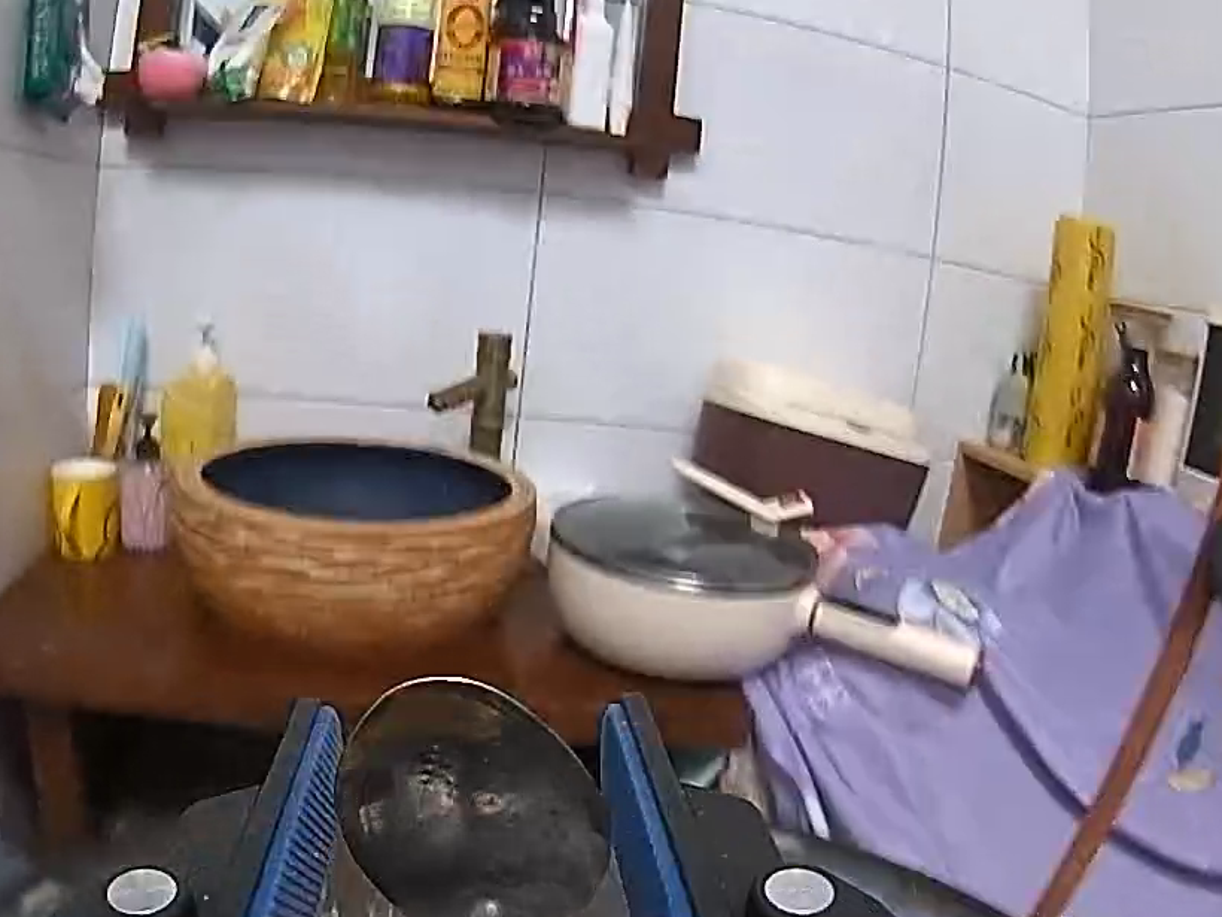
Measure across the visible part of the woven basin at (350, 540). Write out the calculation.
True size: about 36.5 cm
Edges: (169, 532), (531, 567)
Apparent size = sqrt((531 - 169)^2 + (567 - 532)^2) = 364 px
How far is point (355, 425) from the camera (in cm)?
120.9
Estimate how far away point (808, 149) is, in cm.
116.0
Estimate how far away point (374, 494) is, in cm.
109.4
